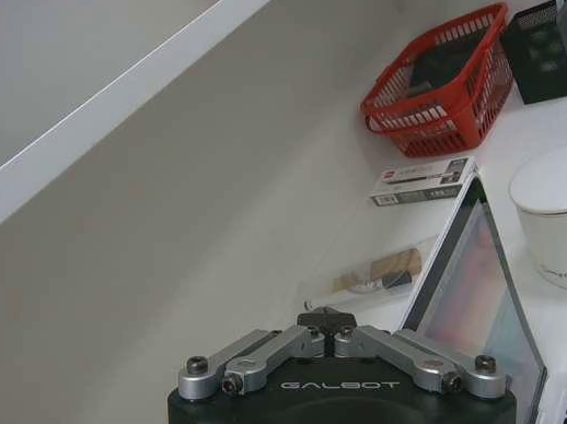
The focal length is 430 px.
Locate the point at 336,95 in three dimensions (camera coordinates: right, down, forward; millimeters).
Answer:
(83, -183, 678)

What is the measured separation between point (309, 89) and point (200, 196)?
0.791ft

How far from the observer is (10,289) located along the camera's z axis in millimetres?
409

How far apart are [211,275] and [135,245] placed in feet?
0.326

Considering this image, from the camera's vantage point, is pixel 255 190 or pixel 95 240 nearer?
pixel 95 240

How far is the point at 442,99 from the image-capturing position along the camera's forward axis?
0.582m

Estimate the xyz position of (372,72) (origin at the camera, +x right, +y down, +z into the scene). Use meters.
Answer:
(0.154, -0.241, 0.743)

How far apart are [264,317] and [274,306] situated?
0.021 metres

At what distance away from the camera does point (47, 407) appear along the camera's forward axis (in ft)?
1.384

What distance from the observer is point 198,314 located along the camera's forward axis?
516mm

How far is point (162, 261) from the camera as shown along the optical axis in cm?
49.5

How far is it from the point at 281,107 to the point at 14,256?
0.364 meters

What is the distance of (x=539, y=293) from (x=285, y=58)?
430mm

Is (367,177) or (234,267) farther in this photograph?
(367,177)

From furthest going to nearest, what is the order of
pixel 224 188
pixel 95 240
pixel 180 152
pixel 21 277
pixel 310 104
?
pixel 310 104, pixel 224 188, pixel 180 152, pixel 95 240, pixel 21 277

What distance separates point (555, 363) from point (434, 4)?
2.228ft

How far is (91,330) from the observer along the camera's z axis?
0.448 meters

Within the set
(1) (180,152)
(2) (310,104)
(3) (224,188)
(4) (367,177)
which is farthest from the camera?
(4) (367,177)

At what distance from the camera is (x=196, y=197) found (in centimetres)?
52.1

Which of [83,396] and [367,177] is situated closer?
[83,396]

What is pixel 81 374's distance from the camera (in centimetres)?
44.1

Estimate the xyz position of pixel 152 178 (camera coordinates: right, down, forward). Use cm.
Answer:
(-14.6, -3.7, 48.9)

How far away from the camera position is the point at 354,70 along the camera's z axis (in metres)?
0.709
